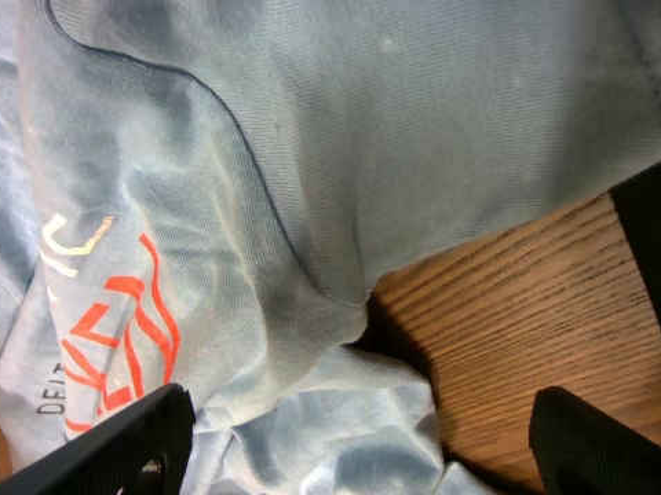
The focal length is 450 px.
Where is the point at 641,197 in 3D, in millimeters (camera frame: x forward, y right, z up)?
(98, 72, 12)

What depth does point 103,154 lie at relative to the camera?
0.470ft

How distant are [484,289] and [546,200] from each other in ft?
0.122

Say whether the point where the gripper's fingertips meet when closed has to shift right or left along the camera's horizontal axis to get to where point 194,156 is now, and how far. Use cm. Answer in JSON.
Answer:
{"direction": "left", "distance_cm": 4.5}

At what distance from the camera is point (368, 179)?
0.120 meters

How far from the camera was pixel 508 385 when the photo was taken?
15.4 centimetres

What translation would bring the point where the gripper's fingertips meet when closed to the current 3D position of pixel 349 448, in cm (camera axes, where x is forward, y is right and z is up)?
(9.5, 0.2, -5.1)

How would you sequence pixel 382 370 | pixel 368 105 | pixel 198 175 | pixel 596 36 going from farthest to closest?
pixel 382 370, pixel 198 175, pixel 368 105, pixel 596 36

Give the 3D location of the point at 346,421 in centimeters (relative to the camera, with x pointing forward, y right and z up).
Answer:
(17.9, 0.7, -7.0)

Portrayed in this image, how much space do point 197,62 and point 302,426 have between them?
0.470 feet

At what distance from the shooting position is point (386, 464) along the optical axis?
0.185 m

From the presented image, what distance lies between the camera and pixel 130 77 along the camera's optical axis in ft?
0.414

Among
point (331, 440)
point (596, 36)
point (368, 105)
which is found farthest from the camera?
point (331, 440)

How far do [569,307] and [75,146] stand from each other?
6.20 inches

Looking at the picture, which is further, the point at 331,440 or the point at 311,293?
the point at 331,440

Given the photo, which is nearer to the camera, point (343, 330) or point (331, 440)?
point (343, 330)

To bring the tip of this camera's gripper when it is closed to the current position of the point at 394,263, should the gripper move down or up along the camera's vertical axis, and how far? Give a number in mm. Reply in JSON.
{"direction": "up", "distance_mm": 30}

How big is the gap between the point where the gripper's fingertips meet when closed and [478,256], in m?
0.059

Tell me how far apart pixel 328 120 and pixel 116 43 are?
61 millimetres

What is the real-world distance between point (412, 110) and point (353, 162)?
0.021 meters

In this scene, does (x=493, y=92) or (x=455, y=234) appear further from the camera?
(x=455, y=234)

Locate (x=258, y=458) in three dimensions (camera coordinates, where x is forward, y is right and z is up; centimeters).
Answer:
(19.9, -3.2, -9.3)

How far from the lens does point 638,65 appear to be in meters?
0.082

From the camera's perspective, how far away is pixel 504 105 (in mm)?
98

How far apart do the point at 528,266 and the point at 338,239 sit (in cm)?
5.5

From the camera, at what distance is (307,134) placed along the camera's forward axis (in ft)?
0.377

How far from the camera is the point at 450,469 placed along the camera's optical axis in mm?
182
